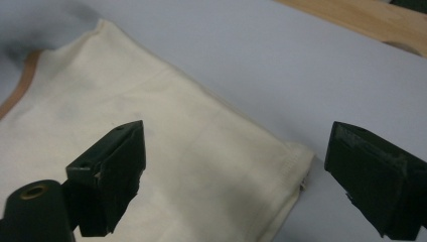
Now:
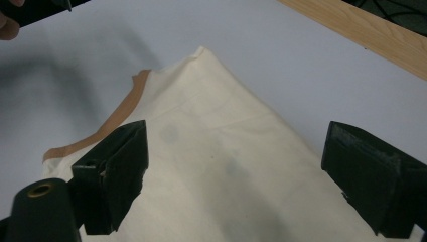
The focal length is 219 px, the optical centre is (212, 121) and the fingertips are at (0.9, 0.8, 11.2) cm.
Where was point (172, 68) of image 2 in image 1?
[70, 44]
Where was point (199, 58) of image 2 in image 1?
[101, 32]
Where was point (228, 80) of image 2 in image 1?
[130, 47]
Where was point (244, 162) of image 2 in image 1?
[146, 122]
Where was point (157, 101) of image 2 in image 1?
[55, 80]
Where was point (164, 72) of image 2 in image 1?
[61, 50]
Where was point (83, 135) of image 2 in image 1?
out of view
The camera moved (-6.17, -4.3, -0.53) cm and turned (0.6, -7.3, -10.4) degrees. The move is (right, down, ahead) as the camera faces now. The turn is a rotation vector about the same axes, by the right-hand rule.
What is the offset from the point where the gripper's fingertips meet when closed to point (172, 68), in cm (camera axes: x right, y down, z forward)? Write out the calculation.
Same point in image 1: (70, 44)
Lens distortion: small
With the camera's turn undone = (70, 44) rotated by (-0.6, 7.3, 10.4) degrees = (122, 31)
Shift in x = 122 - 172 = -50 px
Pixels from centre = 122 - 212 = -90 px
Depth = (focal length * move right - pixels from centre * move ahead) / shift = (219 * (-6.17) - (-90) * (-0.53)) / (-50) = (-1351.23 - 47.7) / (-50) = -1398.93 / (-50) = 28.0 cm
Right of the camera = (x - centre x) * depth / focal length = (172 - 212) * 28.0 / 219 = -5.1 cm
Down from the camera = (y - centre y) * depth / focal length = (68 - 121) * 28.0 / 219 = -6.8 cm
Offset = (right, down, depth) - fingertips = (-5.1, -6.8, 28.0) - (0.9, 0.8, 11.2) = (-6.0, -7.6, 16.8) cm
Would closing now pinch that exact spot? no
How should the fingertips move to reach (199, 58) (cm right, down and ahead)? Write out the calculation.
Same point in image 1: (101, 32)
Lens distortion: small
With the camera's turn undone = (101, 32) rotated by (-0.6, 7.3, 10.4) degrees = (151, 24)
Shift in x = 151 - 199 = -48 px
Pixels from centre = 151 - 212 = -61 px
Depth = (focal length * move right - pixels from centre * move ahead) / shift = (219 * (-6.17) - (-61) * (-0.53)) / (-48) = (-1351.23 - 32.33) / (-48) = -1383.56 / (-48) = 28.8 cm
Right of the camera = (x - centre x) * depth / focal length = (199 - 212) * 28.8 / 219 = -1.7 cm
Down from the camera = (y - centre y) * depth / focal length = (58 - 121) * 28.8 / 219 = -8.3 cm
Offset = (right, down, depth) - fingertips = (-1.7, -8.3, 28.8) - (0.9, 0.8, 11.2) = (-2.6, -9.1, 17.6) cm
Would closing now pinch that exact spot? no
